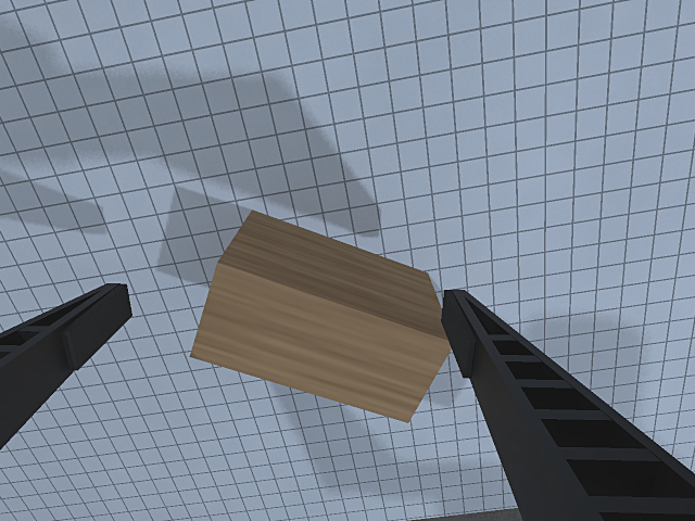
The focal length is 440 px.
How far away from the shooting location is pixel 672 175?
16.5 centimetres

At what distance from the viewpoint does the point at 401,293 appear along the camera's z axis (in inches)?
6.03

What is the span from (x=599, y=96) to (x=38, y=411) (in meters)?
0.277

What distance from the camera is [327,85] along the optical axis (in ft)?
0.499

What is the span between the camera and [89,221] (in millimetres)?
173

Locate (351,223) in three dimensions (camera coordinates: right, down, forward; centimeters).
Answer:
(0.1, -1.5, 17.3)

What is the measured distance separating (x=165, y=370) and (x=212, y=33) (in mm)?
143

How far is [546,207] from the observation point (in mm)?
170

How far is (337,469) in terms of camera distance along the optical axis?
227mm

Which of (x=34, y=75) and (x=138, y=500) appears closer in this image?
(x=34, y=75)

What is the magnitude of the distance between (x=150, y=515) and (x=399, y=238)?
8.18 inches

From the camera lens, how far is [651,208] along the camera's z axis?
0.559ft

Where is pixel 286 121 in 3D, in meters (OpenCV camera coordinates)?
(-0.022, -0.050, 0.157)

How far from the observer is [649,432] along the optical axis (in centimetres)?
21.7

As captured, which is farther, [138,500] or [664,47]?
[138,500]

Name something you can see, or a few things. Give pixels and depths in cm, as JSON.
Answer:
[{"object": "block", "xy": [323, 318], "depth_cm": 13.2}]

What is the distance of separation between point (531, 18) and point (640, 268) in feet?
0.355
